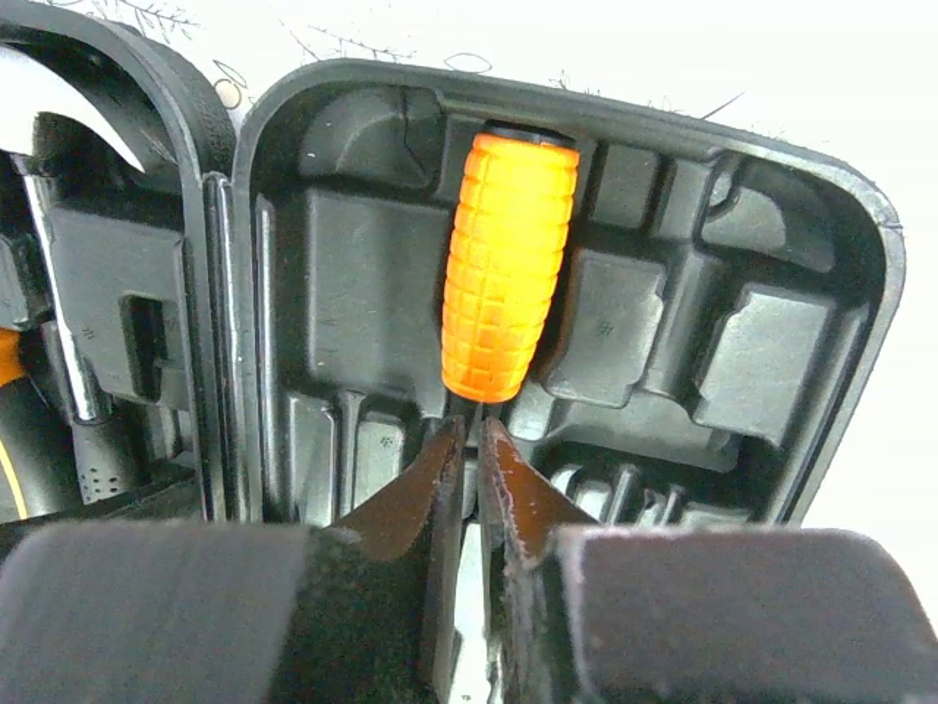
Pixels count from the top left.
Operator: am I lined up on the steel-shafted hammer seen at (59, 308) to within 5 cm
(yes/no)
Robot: no
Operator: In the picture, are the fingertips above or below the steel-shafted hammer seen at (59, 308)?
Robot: below
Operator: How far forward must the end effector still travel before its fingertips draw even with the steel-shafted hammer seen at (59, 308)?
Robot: roughly 1.3 in
